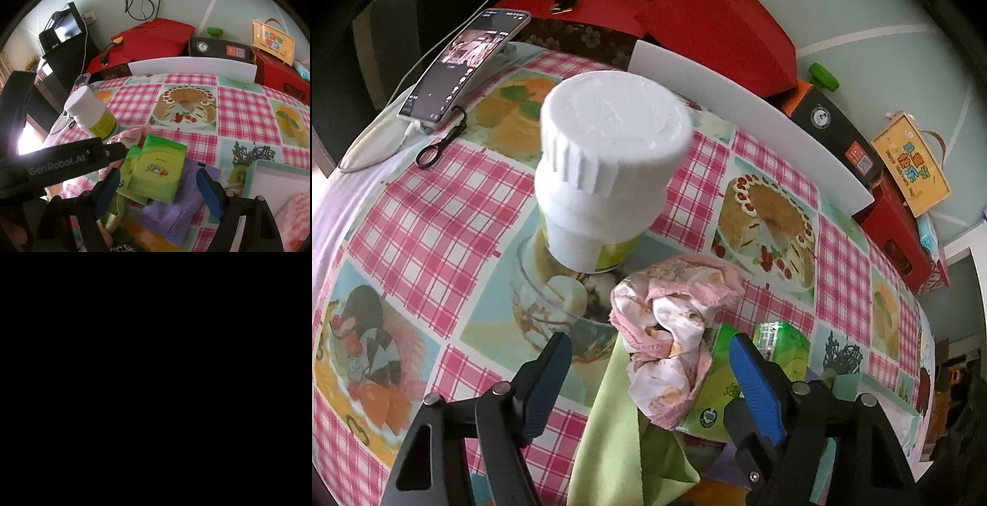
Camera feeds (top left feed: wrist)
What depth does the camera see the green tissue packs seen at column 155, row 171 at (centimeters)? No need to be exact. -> 11 cm.
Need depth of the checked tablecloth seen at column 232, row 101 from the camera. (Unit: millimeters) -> 184 mm.
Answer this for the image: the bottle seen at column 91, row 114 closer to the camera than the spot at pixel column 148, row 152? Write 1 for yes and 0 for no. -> 0
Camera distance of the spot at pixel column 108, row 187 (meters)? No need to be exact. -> 0.08 m.
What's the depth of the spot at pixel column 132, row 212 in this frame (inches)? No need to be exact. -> 5 in.
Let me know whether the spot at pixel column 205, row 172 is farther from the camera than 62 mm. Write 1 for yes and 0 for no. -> 1
